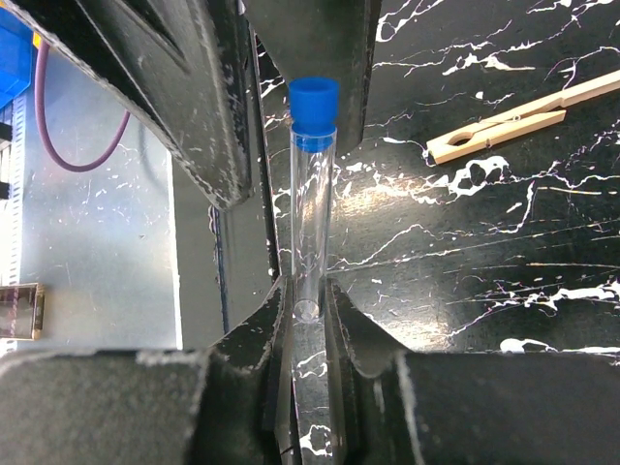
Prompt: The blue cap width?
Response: Roughly 12 millimeters

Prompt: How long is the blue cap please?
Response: Roughly 19 millimeters

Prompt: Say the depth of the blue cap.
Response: Roughly 93 millimeters

